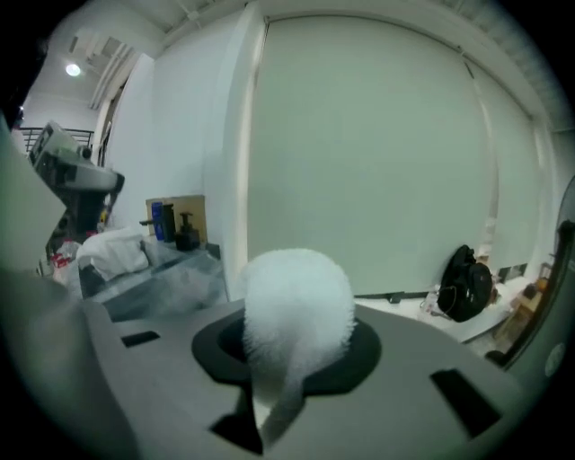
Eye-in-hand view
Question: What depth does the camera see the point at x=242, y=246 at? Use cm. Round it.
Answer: 65 cm

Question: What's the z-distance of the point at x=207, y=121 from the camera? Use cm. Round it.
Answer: 47 cm

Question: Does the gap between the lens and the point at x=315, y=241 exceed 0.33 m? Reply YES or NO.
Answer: YES

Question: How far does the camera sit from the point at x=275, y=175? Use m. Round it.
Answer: 0.62 m

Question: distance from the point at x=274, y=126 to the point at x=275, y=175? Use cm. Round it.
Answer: 25 cm

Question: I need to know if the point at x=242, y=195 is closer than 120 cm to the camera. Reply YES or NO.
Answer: YES

